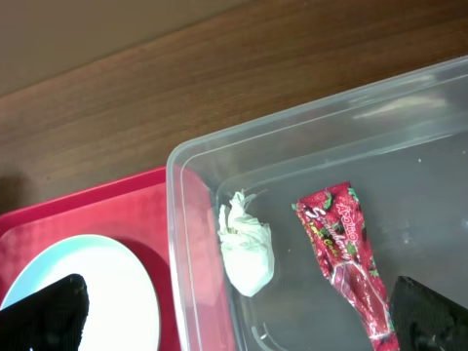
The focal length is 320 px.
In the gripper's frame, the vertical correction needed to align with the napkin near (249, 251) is 9.7 cm down.
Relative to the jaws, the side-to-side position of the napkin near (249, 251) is 0.8 cm to the right.
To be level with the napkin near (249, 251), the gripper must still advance 14.2 cm.
